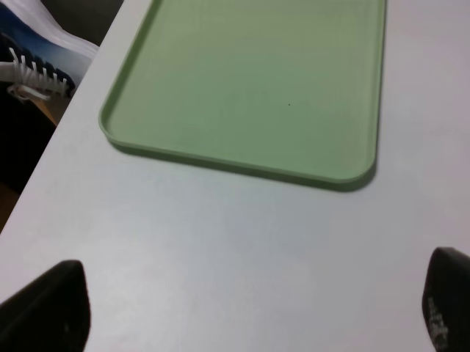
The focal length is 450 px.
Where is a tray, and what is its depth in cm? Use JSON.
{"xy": [257, 87], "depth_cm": 45.1}
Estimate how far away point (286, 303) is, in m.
0.34
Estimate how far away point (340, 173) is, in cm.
39.8
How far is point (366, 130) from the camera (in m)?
0.42
